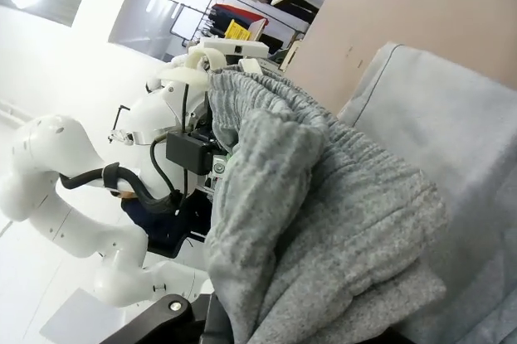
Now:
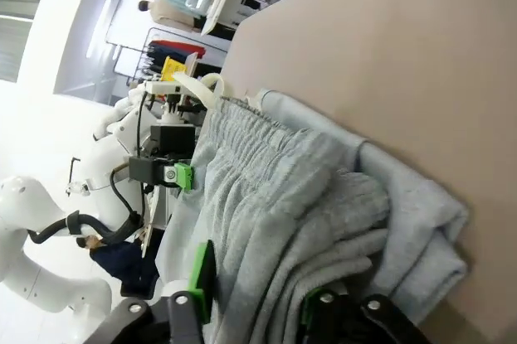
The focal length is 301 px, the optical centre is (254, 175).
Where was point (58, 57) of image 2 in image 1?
[118, 7]
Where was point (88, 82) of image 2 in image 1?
[144, 36]
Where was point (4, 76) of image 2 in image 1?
[59, 19]
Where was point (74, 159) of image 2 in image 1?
[122, 107]
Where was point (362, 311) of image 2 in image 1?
on the gripper
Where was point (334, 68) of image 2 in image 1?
[481, 32]
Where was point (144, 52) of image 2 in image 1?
[206, 14]
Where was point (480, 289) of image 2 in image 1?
out of view
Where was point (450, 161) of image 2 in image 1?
out of view
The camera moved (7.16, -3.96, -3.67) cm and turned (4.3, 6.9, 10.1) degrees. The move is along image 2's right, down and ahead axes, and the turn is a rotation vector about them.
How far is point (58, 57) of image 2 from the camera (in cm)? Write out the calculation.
Same point in image 1: (118, 7)
Lens distortion: too large to triangulate
Estimated depth ≈ 313.2 cm
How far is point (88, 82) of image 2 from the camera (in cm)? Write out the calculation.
Same point in image 1: (144, 36)
Lens distortion: too large to triangulate
Estimated depth ≈ 471.1 cm
